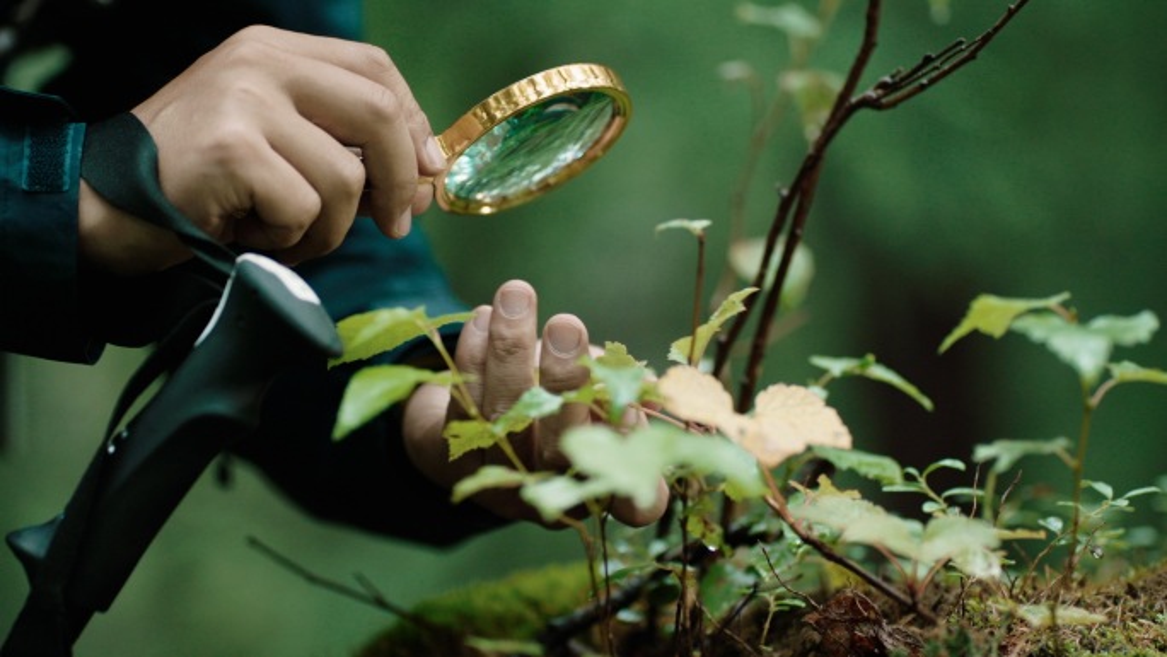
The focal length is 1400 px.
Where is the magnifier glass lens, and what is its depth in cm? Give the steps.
Location: (529, 149)
Edge pixels: (449, 193), (613, 101)
Span in the image = √((613 - 449)² + (193 - 101)²) = 188 px
Physical span ≈ 6.2 cm
Distance from the camera = focal length · physical span / span in the image = 1400 · 6.2 / 188 = 46.2 cm
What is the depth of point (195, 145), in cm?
38.7
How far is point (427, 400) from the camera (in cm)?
52.2
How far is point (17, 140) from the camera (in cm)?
40.3
